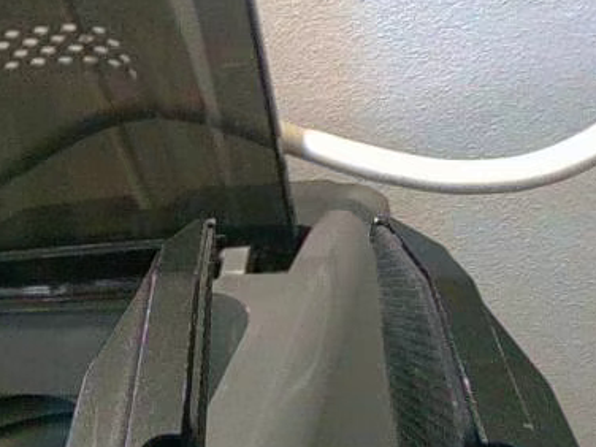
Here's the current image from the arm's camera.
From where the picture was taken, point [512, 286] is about 528 millimetres away.
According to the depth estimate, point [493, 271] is 525 millimetres from the camera.
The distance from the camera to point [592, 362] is 541 millimetres.
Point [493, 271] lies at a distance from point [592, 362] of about 104 millimetres.
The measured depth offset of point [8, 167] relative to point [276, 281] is 106 millimetres.
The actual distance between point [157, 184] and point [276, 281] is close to 114 millimetres.
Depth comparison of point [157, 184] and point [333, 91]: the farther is point [333, 91].
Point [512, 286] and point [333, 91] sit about 207 millimetres from each other.
